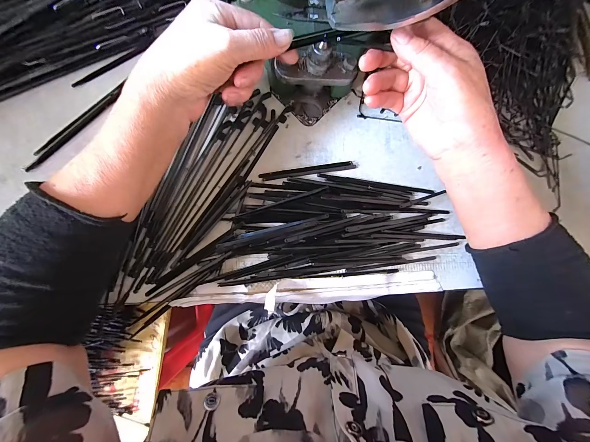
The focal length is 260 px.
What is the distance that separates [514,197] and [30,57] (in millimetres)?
450

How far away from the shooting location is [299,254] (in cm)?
25.6

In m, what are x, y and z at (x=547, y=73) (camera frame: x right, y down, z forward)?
(0.287, -0.168, 0.294)

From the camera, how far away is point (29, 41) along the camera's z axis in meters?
0.24

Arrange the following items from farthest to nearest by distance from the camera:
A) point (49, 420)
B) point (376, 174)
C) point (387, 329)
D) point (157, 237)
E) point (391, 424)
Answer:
point (387, 329) → point (376, 174) → point (157, 237) → point (391, 424) → point (49, 420)

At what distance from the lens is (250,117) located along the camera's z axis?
26.7 centimetres

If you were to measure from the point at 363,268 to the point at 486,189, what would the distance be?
0.418ft

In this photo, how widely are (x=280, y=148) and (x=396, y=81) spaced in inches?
4.85

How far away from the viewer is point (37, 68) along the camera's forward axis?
0.24 m

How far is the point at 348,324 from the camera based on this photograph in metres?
0.35

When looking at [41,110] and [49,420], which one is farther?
[41,110]

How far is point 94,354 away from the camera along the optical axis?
0.39m

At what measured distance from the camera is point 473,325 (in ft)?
1.69

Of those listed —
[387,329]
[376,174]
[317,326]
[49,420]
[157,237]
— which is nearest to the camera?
[49,420]

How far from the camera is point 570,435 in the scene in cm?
17.5

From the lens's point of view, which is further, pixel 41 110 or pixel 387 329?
pixel 387 329

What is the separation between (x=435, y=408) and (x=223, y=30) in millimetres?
318

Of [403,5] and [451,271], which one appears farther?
[451,271]

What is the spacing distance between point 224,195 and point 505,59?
32.1cm

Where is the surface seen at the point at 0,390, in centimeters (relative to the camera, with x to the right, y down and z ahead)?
(-16.4, 9.5, 14.3)

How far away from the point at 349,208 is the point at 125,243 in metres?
0.22

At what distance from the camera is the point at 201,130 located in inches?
10.31

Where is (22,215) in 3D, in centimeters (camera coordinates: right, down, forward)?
(-17.4, -0.3, 16.4)
